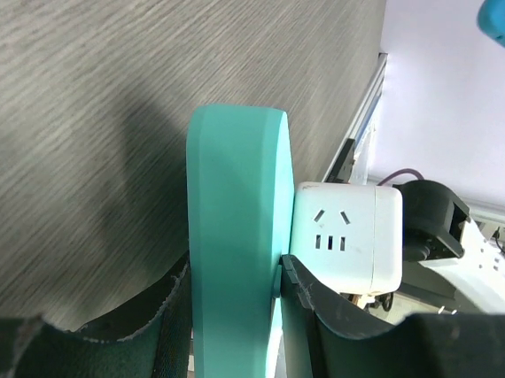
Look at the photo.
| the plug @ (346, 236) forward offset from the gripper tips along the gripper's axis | 2.6 cm |
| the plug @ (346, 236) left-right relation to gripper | Right |
